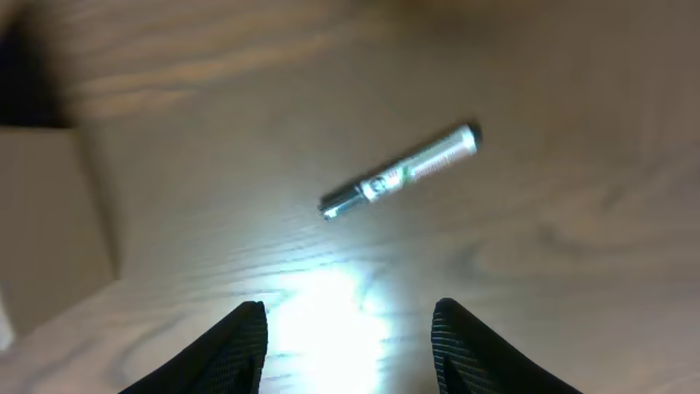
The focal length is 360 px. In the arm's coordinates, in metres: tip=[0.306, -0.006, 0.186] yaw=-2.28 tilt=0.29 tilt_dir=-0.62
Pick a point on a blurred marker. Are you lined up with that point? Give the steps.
Blurred marker: pixel (399, 173)
Spot straight below the gripper: (354, 207)
Error right in the image ≈ 0.035 m
Error up in the image ≈ 0.027 m
Image right, in the arm's axes = (cos(yaw), sin(yaw)) = (cos(-2.28), sin(-2.28)) = (-0.651, -0.759)
Image up, in the arm's axes = (-sin(yaw), cos(yaw)) = (0.759, -0.651)
Move = error right × image right + error up × image up = 0.035 × (-0.651, -0.759) + 0.027 × (0.759, -0.651) = (-0.002, -0.044) m
New position = tip + move = (0.306, -0.006) + (-0.002, -0.044) = (0.304, -0.050) m
Distance to move = √((-0.002)² + (-0.044)²) = 0.044 m
Lined up (within 0.02 m)? 0.044 ≥ 0.02, so no
